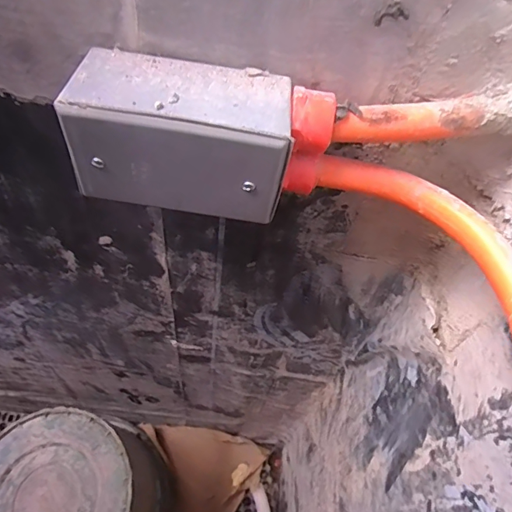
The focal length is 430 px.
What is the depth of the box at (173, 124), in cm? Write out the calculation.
Opposite edges: (53, 104), (292, 142)
Actual size ≈ 13.7 cm
Size in pixels = √((292 - 53)² + (142 - 104)²) = 242 px
Distance = focal length · actual size / size in pixels = 430 · 13.7 / 242 = 24.3 cm
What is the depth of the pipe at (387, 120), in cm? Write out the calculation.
Opposite edges: (291, 116), (477, 127)
Actual size ≈ 10.1 cm
Size in pixels = √((477 - 291)² + (127 - 116)²) = 186 px
Distance = focal length · actual size / size in pixels = 430 · 10.1 / 186 = 23.3 cm
